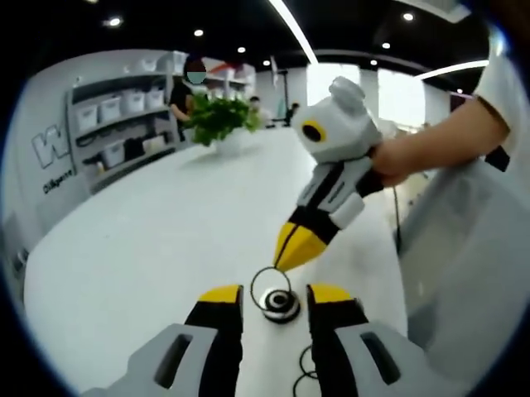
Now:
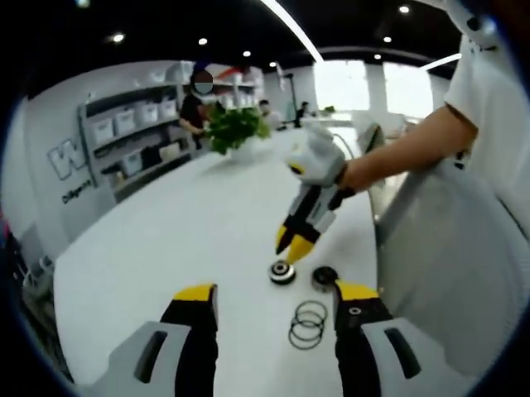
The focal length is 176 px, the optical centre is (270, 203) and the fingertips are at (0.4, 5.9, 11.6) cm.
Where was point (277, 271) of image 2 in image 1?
[275, 305]
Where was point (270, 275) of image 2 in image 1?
[265, 312]
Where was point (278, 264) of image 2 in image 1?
[276, 293]
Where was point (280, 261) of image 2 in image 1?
[278, 289]
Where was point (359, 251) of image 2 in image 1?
[381, 267]
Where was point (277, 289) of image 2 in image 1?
[276, 329]
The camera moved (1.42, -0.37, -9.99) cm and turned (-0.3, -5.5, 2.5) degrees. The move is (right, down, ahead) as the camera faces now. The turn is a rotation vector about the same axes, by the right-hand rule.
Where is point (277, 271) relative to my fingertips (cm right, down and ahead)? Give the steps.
Match in image 1: (275, 305)
Lens distortion: too large to triangulate
Depth ≈ 26.4 cm
Right of the camera ≈ 1.1 cm
Down from the camera ≈ 10.9 cm
From the fingertips = (right, down, depth) - fingertips = (1.1, 10.9, 26.4) - (0.4, 5.9, 11.6) = (0.7, 5.0, 14.8) cm
Between the fingers? no
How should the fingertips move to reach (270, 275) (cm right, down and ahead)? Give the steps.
Match in image 1: (265, 312)
Lens distortion: too large to triangulate
Depth ≈ 26.1 cm
Right of the camera ≈ 0.0 cm
Down from the camera ≈ 11.5 cm
From the fingertips = (right, down, depth) - fingertips = (0.0, 11.5, 26.1) - (0.4, 5.9, 11.6) = (-0.4, 5.6, 14.5) cm
Between the fingers? no
